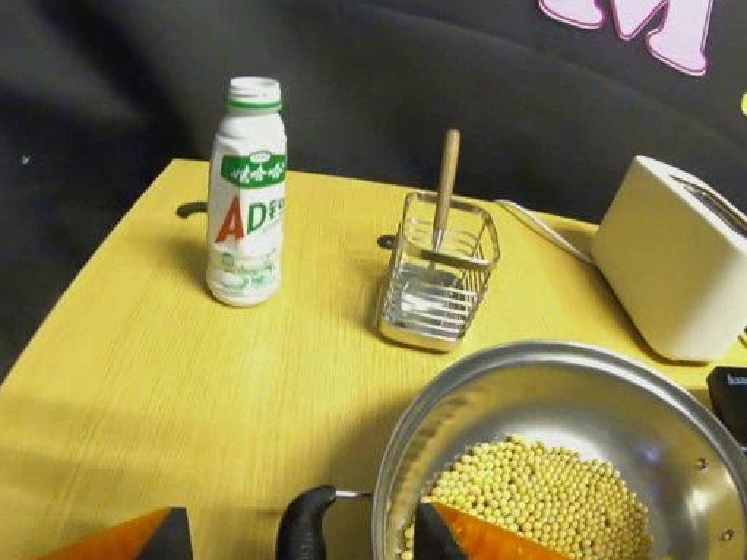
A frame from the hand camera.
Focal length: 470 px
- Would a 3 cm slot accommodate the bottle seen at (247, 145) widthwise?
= No
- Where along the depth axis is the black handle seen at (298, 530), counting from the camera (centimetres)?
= 17.1
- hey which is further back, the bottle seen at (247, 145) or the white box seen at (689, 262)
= white box
